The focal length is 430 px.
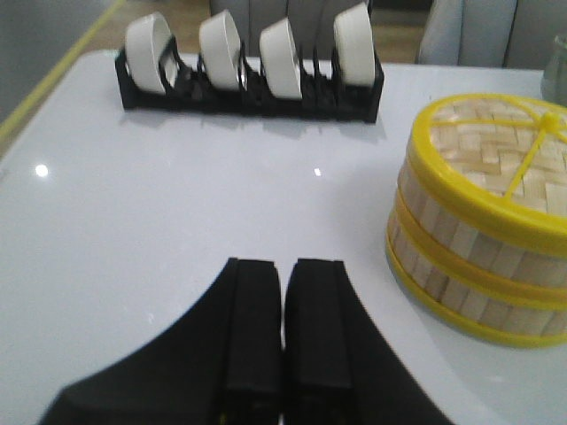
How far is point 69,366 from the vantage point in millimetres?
368

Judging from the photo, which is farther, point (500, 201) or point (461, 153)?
point (461, 153)

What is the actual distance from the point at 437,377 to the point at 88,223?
1.292 ft

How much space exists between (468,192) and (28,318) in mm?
401

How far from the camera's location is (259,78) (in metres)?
0.746

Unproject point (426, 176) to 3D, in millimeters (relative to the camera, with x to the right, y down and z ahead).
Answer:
(125, -14, 382)

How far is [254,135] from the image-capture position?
657 mm

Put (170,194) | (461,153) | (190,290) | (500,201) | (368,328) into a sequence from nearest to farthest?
1. (368,328)
2. (500,201)
3. (461,153)
4. (190,290)
5. (170,194)

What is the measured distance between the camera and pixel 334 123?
69.7 centimetres

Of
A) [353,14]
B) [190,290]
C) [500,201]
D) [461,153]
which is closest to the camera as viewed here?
[500,201]

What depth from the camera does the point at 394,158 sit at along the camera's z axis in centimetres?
63.1

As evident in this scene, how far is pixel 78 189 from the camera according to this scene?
0.540 m

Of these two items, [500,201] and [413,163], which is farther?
[413,163]

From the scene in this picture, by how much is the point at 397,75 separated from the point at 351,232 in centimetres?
45.5

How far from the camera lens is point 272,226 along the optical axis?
508mm

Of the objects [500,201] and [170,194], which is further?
[170,194]

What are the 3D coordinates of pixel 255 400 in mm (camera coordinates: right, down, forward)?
(-5, 35, 73)

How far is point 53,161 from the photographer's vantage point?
58.1cm

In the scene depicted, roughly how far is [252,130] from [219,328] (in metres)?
0.599

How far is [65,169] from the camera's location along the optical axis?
571 mm

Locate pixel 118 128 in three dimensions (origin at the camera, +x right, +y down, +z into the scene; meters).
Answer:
(-0.247, -0.096, 0.651)

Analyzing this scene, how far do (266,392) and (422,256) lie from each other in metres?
0.366

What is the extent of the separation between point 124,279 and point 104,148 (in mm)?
247
